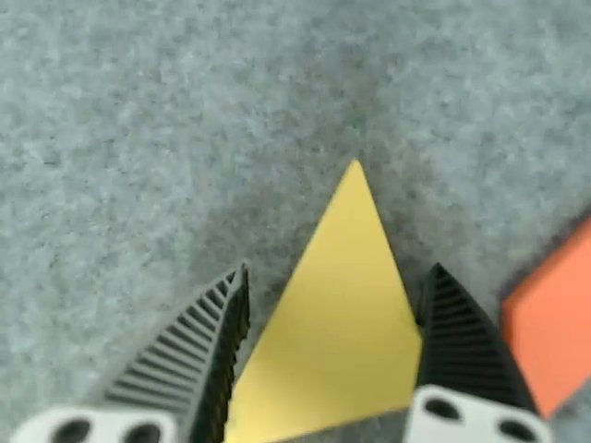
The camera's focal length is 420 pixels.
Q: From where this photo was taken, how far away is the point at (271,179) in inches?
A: 3.0 in, roughly.
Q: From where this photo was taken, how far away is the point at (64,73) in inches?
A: 3.0 in, roughly.
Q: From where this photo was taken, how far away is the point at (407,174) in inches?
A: 2.9 in, roughly.
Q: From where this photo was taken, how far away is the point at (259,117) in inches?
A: 2.9 in, roughly.
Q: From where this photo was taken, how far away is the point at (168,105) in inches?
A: 3.0 in, roughly.
